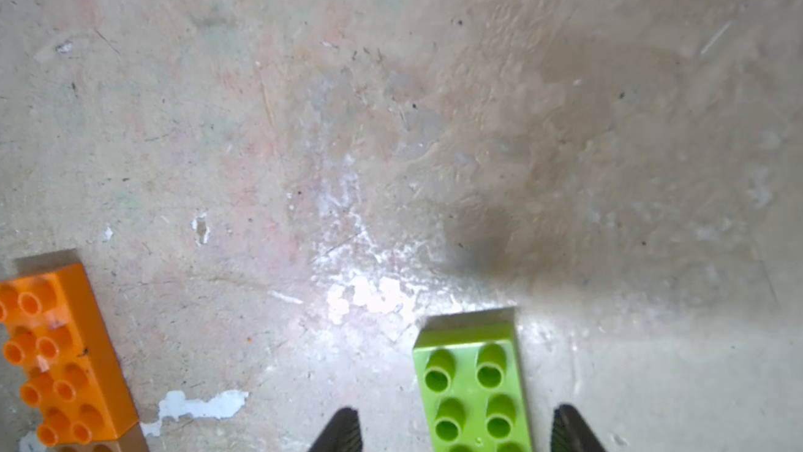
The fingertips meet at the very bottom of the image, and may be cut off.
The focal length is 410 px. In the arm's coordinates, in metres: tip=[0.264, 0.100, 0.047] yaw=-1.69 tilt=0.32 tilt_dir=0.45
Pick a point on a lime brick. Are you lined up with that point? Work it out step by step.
Lime brick: pixel (477, 440)
Going straight down, the gripper lands at: (472, 359)
Offset right in the image: about 0.001 m
Offset up in the image: about -0.027 m
Image right, in the arm's axes = (cos(yaw), sin(yaw)) = (cos(-1.69), sin(-1.69)) = (-0.119, -0.993)
Image up, in the arm's axes = (-sin(yaw), cos(yaw)) = (0.993, -0.119)
Move = offset right * image right + offset up * image up = 0.001 * (-0.119, -0.993) + (-0.027) * (0.993, -0.119) = (-0.027, 0.002) m
Goal = tip + move = (0.264, 0.100) + (-0.027, 0.002) = (0.237, 0.102) m
Length of the move = sqrt((-0.027)^2 + 0.002^2) = 0.027 m
Lined up (within 0.02 m)? 0.027 >= 0.02, so no
